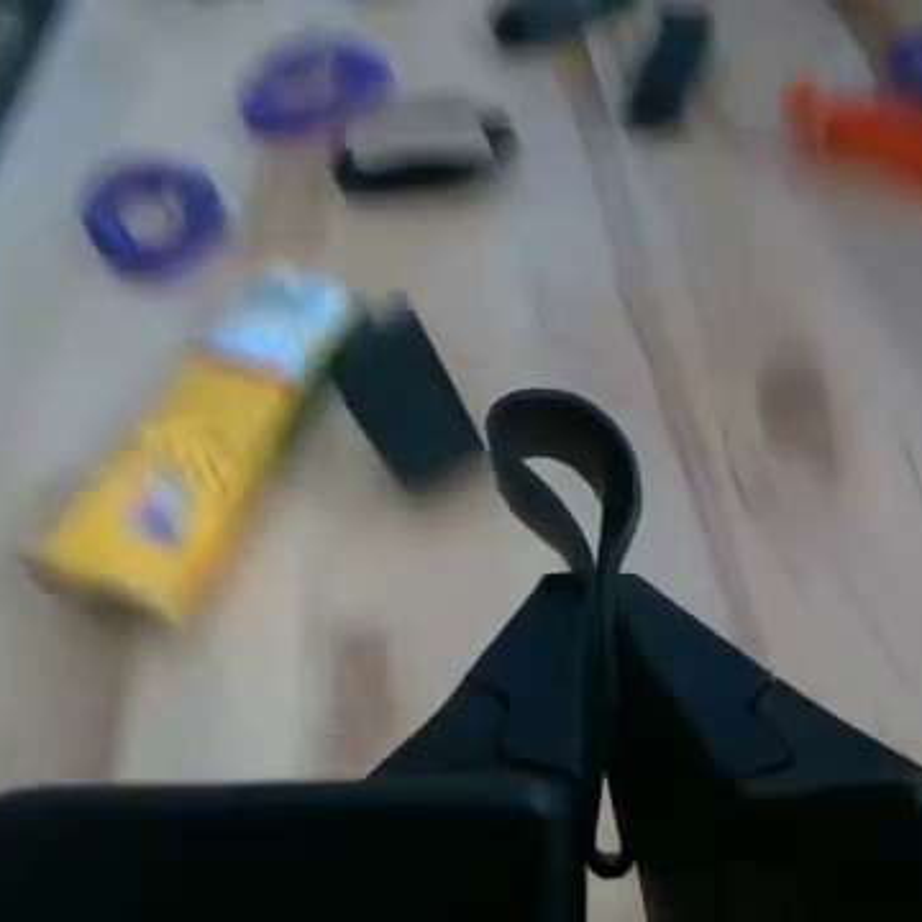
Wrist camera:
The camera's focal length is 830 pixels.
Input: how wide would u say the yellow box at x=190, y=475 is
Output: I'd say 3.3 cm.
Input: How long is it, the yellow box at x=190, y=475?
Output: My estimate is 9.7 cm.
Input: Give the depth of the yellow box at x=190, y=475 relative to the camera.
Output: 18.6 cm.
Input: Can you estimate how far the black clip at x=411, y=393 is from the yellow box at x=190, y=475?
Output: About 5.3 cm apart.
